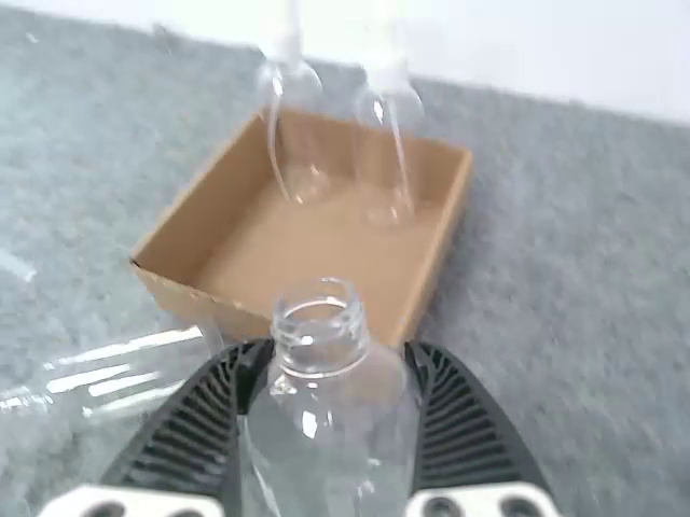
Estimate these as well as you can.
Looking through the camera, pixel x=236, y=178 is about 13.5 inches away.
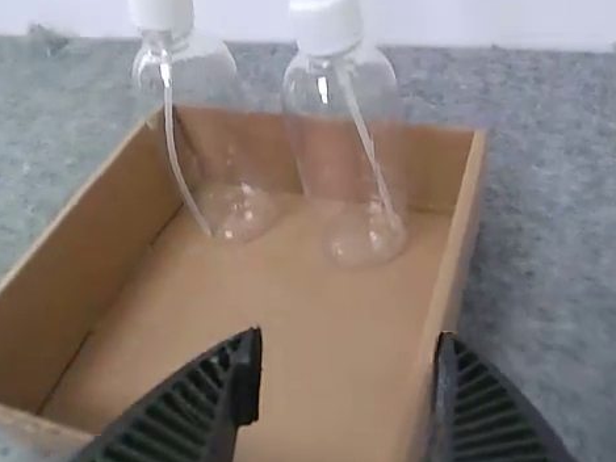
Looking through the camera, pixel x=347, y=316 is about 9.8 inches away.
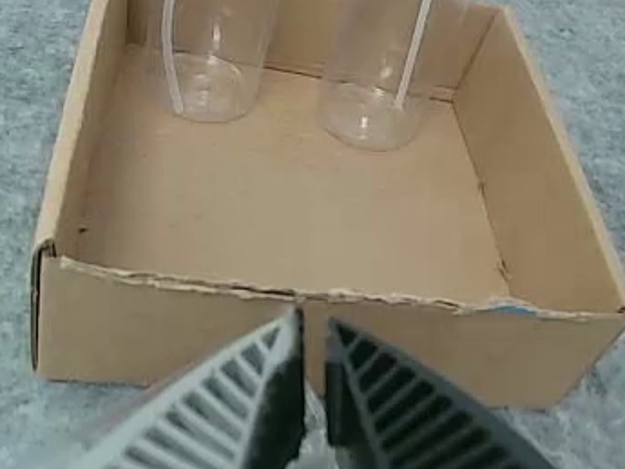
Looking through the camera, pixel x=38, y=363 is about 10.4 inches away.
